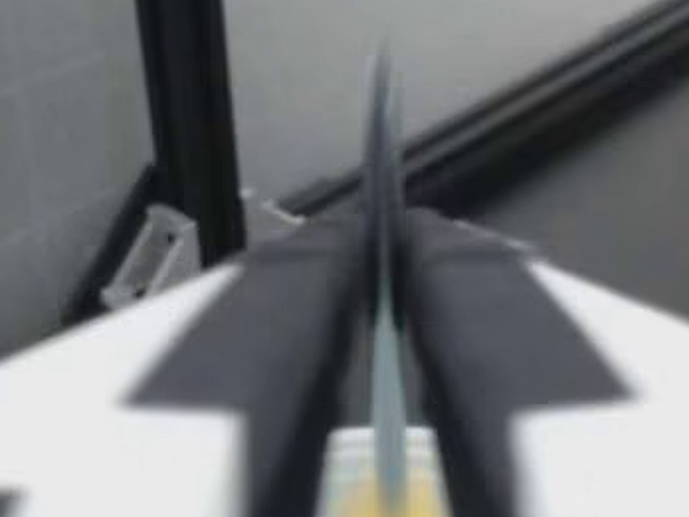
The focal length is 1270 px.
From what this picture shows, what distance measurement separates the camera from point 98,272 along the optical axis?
404mm

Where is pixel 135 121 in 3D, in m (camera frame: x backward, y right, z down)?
(-0.398, -0.065, -0.043)

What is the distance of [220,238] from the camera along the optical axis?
0.416m

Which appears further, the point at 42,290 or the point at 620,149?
the point at 620,149

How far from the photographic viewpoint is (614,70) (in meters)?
0.550

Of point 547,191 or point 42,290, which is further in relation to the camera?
point 547,191

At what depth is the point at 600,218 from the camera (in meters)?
0.470

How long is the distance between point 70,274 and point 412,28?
0.163 m

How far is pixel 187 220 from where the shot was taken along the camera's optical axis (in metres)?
0.404

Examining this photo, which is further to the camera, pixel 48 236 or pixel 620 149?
pixel 620 149

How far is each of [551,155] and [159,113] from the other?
18.6 centimetres

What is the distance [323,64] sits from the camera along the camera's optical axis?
0.450m

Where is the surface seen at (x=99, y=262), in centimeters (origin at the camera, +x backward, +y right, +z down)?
(-40.3, -7.7, 0.1)

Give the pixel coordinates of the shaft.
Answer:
(379, 153)

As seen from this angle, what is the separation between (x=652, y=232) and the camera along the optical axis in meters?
0.460

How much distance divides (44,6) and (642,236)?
227mm

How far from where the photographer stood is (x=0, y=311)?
38.7 centimetres

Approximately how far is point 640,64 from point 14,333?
307mm
